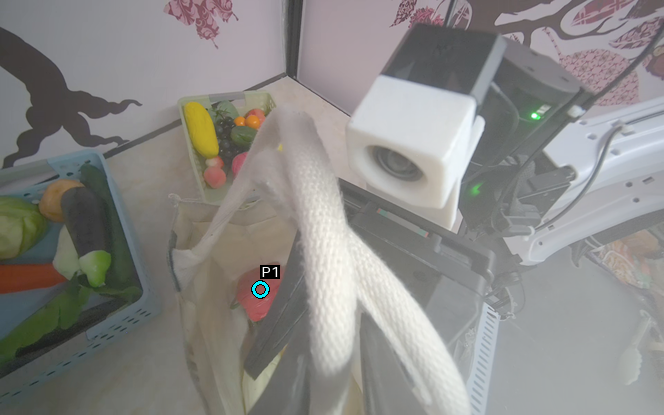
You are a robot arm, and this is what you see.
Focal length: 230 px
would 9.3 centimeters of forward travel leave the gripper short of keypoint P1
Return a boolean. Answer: true
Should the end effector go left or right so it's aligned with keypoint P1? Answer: left
